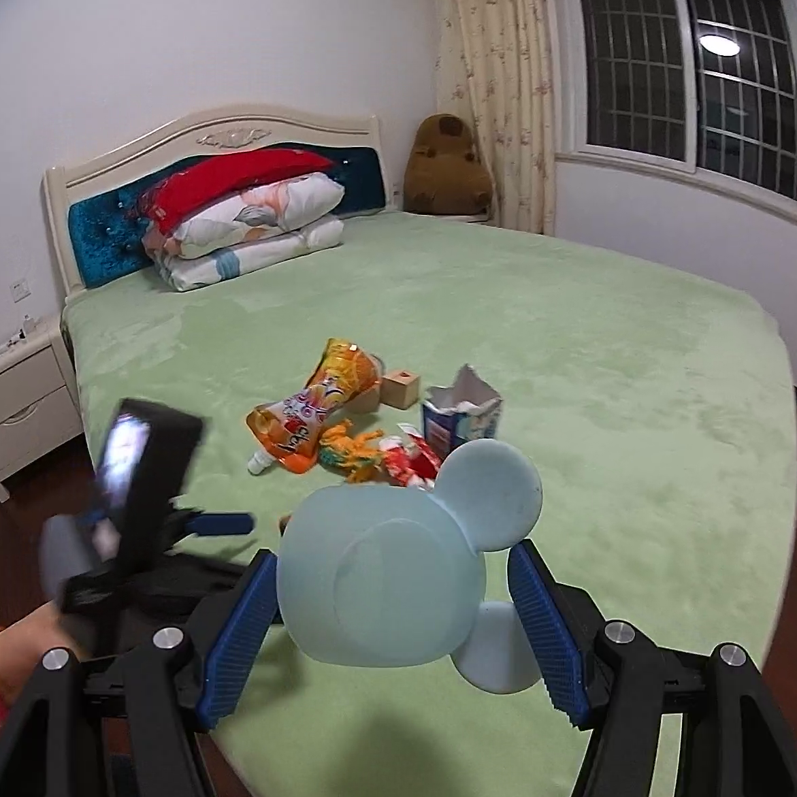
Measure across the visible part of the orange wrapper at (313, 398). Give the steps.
Actual span ≈ 14.3 cm
Edges: (269, 454), (357, 345)
Span in pixels = sqrt((357 - 269)^2 + (454 - 345)^2) = 140 px
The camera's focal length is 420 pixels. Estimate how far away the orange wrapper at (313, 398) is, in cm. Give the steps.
Depth = focal length * actual span / span in pixels = 420 * 14.3 / 140 = 42.9 cm
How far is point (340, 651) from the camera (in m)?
0.107
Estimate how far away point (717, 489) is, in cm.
34.0
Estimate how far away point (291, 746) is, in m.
0.199
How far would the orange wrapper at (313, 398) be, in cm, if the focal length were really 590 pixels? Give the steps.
Depth = focal length * actual span / span in pixels = 590 * 14.3 / 140 = 60.3 cm
